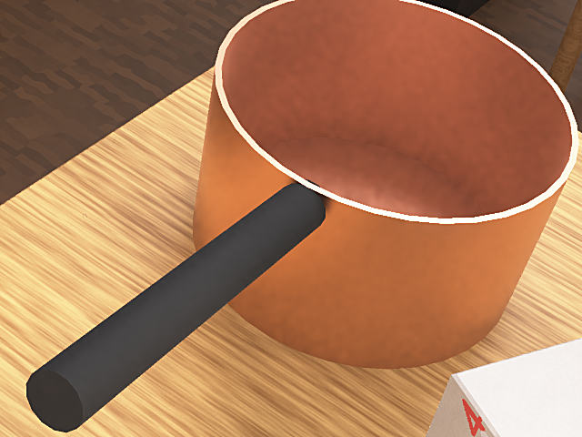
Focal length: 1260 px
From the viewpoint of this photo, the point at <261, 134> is 26.4 inches away.
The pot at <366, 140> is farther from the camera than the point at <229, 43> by 4.4 inches.
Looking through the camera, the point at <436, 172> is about 27.1 inches away.
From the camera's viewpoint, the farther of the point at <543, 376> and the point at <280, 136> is the point at <280, 136>.
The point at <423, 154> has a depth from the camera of 27.1 inches.
